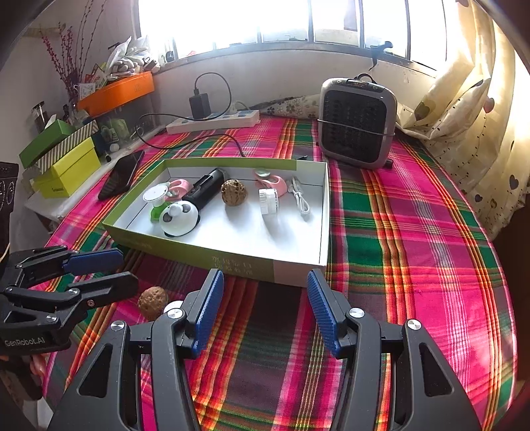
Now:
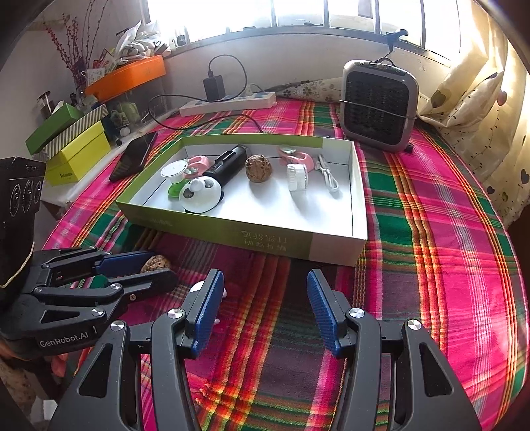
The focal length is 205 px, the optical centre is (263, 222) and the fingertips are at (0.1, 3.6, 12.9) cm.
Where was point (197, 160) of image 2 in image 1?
[177, 184]
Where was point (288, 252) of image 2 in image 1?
[254, 275]
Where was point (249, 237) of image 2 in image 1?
[218, 262]
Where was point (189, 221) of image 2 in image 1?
[166, 245]
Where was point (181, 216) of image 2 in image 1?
[159, 240]
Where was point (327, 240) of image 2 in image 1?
[288, 266]
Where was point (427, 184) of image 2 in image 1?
[404, 201]
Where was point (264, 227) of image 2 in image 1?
[230, 254]
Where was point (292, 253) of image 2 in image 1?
[259, 276]
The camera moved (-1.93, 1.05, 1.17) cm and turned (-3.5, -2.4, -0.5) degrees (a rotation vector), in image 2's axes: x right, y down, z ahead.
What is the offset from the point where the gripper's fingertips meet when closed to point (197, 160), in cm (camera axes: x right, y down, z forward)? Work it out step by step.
In image 1: (177, 184)
Lens distortion: too large to triangulate
Depth by eye ≈ 24.4 cm
Right of the camera ≈ -8.5 cm
Down from the camera ≈ -7.9 cm
Offset = (right, down, depth) - fingertips = (-8.5, -7.9, 24.4) - (0.1, 3.6, 12.9) = (-8.6, -11.5, 11.5) cm
Would closing now pinch that exact spot? no
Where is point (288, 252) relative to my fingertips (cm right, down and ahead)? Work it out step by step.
In image 1: (254, 275)
Lens distortion: small
Without the rotation = (254, 275) rotated by (3.5, 2.4, 0.5) degrees = (262, 262)
Parallax in x = 262 - 288 = -26 px
Pixels from centre = 262 - 263 = -1 px
Depth = (focal length × move right - pixels from centre × move ahead) / parallax = (205 × (-1.93) - (-1) × 1.17) / (-26) = (-395.65 - (-1.17)) / (-26) = -394.48 / (-26) = 15.2 cm
Right of the camera = (x - centre x) × depth / focal length = (288 - 263) × 15.2 / 205 = 1.9 cm
Down from the camera = (y - centre y) × depth / focal length = (252 - 222) × 15.2 / 205 = 2.2 cm
Offset = (right, down, depth) - fingertips = (1.9, 2.2, 15.2) - (0.1, 3.6, 12.9) = (1.8, -1.4, 2.3) cm
Would closing now pinch that exact spot? no
